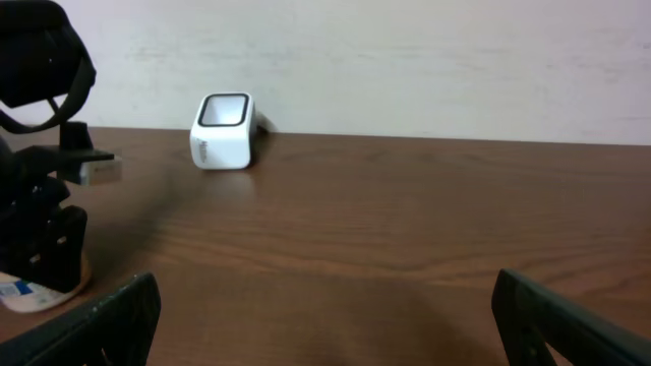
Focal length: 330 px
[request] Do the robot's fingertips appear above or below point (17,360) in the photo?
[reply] above
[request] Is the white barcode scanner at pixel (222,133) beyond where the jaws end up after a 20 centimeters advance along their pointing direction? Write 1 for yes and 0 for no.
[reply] 1
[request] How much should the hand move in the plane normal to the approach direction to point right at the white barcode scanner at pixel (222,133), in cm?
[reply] 14.8 left, 6.4 down
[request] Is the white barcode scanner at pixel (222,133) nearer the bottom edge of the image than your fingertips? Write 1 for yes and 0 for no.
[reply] 0
